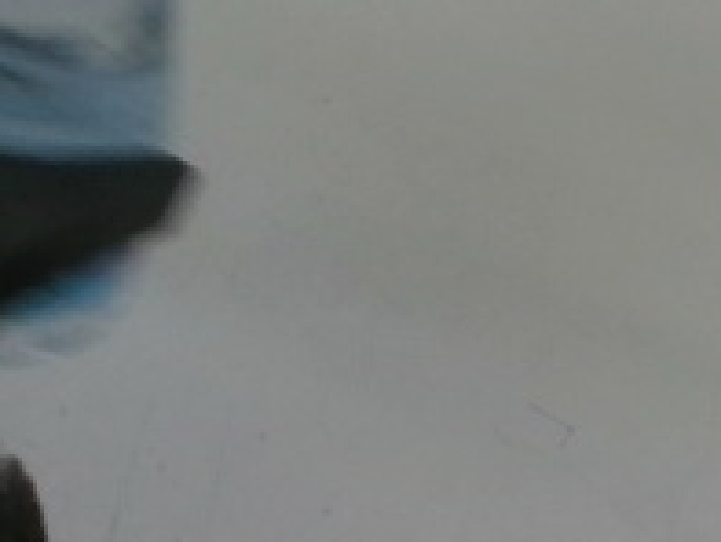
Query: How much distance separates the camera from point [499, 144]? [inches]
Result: Roughly 21.3 inches.
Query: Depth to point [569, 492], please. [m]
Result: Looks like 0.474 meters.
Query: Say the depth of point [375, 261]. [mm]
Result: Roughly 517 millimeters from the viewpoint.
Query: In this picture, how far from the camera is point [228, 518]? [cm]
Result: The camera is 47.0 centimeters from point [228, 518].
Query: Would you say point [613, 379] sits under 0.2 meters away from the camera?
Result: no
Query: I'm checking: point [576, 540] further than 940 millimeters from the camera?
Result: no
